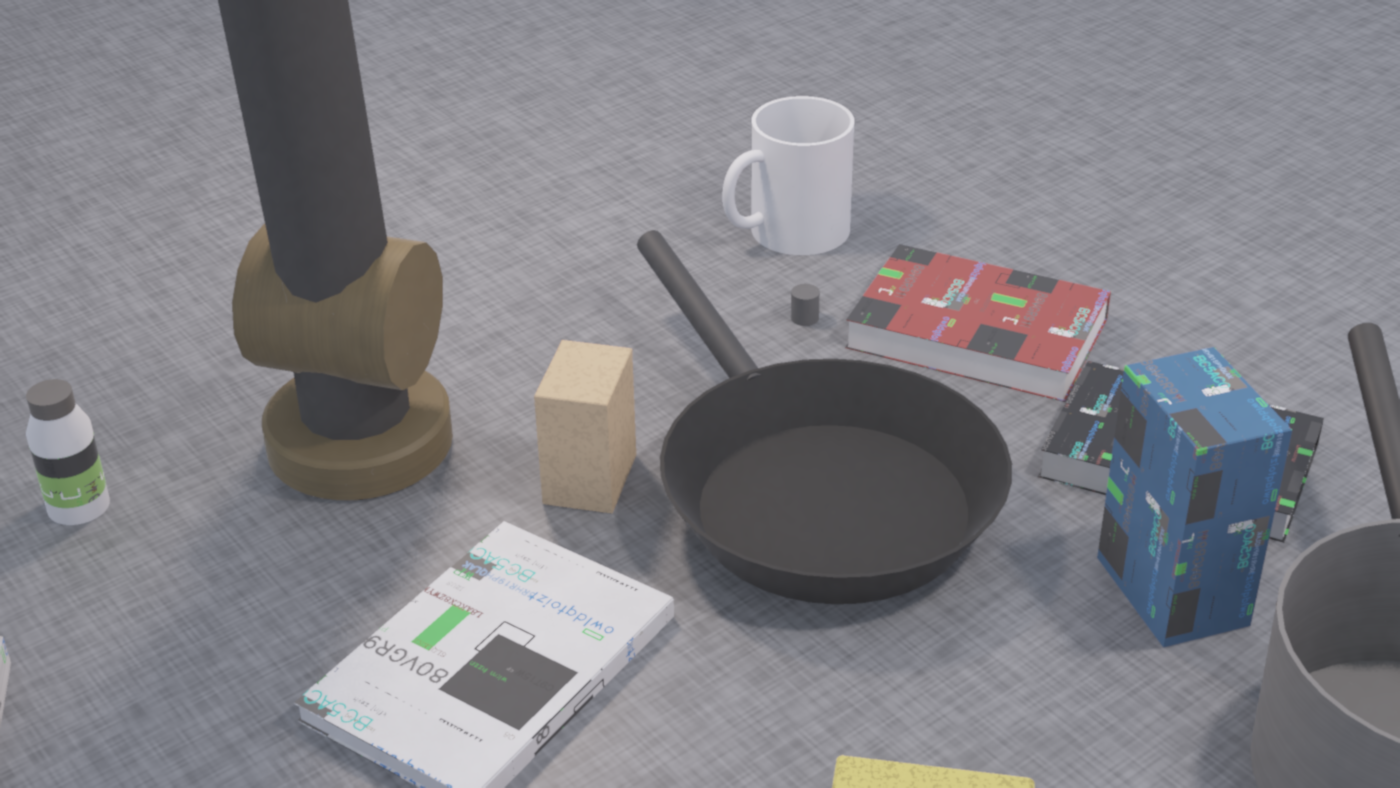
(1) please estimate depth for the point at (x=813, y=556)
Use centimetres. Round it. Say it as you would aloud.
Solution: one hundred thirty centimetres
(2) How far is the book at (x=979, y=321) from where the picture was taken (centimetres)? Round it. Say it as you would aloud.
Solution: one hundred forty-nine centimetres
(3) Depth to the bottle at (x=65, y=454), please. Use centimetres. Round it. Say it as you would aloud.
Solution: one hundred thirty-one centimetres
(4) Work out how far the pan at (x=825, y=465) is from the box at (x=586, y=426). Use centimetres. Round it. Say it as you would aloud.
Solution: eighteen centimetres
